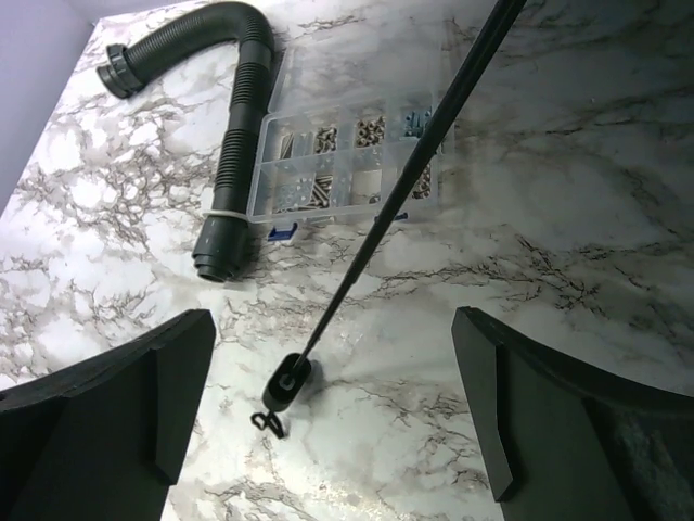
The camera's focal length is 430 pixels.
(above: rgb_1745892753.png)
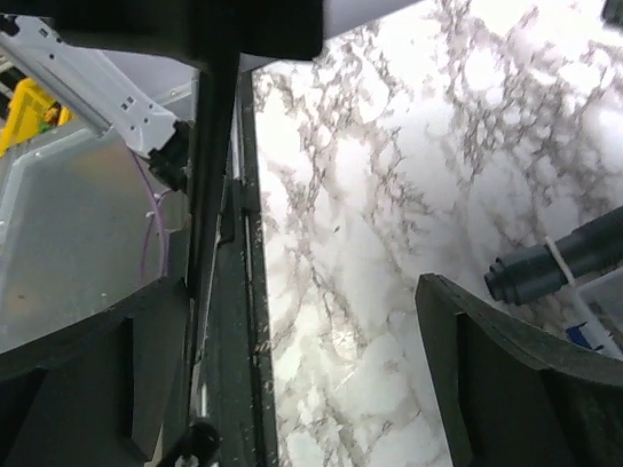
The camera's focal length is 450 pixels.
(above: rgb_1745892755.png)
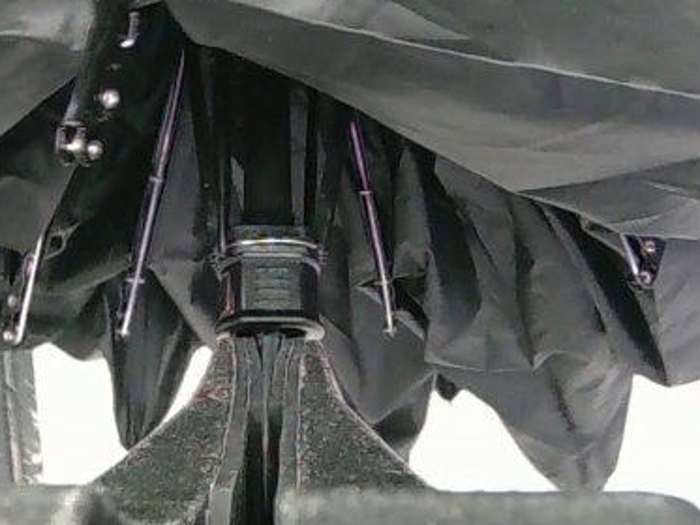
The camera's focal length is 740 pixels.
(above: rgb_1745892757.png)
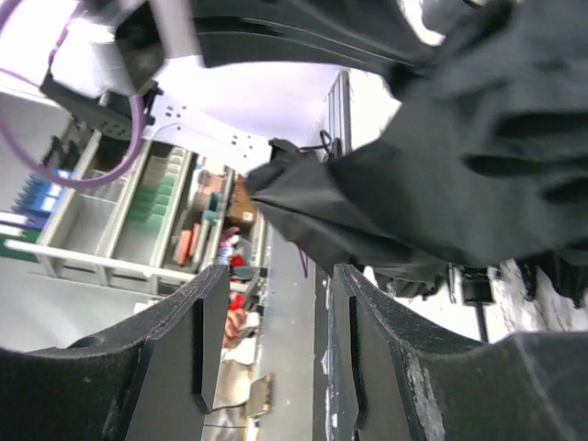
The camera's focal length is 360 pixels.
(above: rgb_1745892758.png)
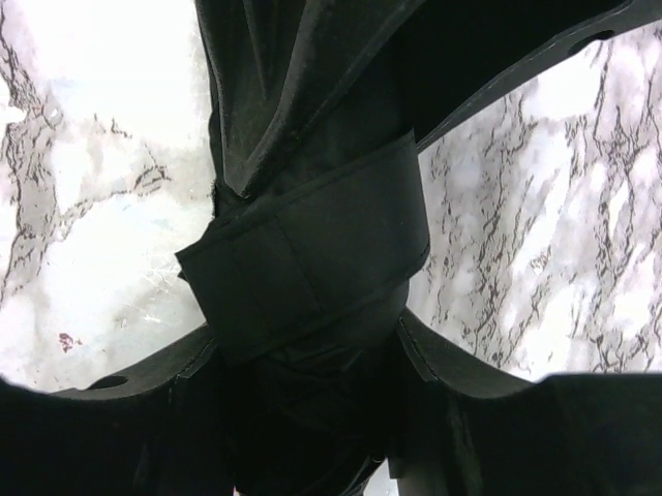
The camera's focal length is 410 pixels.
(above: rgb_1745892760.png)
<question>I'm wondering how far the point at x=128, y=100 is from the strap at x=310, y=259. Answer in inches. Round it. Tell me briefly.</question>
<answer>I get 4 in.</answer>
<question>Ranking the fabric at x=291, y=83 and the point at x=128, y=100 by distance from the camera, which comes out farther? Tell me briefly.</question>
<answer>The point at x=128, y=100, by depth.</answer>
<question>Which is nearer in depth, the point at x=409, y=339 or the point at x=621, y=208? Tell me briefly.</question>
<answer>Going with the point at x=409, y=339.</answer>
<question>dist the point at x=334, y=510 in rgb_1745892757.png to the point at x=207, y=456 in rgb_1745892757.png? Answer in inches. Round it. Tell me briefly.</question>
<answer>Looks like 2 in.</answer>
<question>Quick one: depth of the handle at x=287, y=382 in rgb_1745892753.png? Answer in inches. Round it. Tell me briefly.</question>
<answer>15 in or so.</answer>
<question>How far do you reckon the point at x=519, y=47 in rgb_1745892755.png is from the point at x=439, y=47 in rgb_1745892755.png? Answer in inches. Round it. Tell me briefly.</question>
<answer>Roughly 4 in in a straight line.</answer>
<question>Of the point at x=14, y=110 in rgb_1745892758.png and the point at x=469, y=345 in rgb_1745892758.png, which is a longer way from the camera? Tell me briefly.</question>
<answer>The point at x=14, y=110 in rgb_1745892758.png is deeper.</answer>
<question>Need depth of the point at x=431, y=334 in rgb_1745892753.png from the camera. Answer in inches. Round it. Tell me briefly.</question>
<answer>Roughly 15 in from the viewpoint.</answer>
